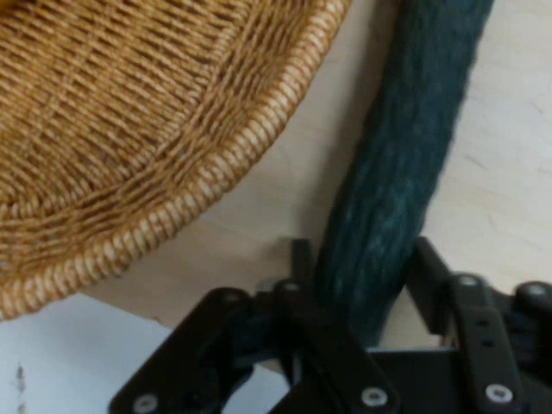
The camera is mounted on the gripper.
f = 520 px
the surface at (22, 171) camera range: 21 centimetres
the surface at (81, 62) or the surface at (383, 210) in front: the surface at (383, 210)
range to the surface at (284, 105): 15 centimetres
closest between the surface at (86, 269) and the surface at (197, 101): the surface at (86, 269)
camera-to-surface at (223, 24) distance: 23 centimetres
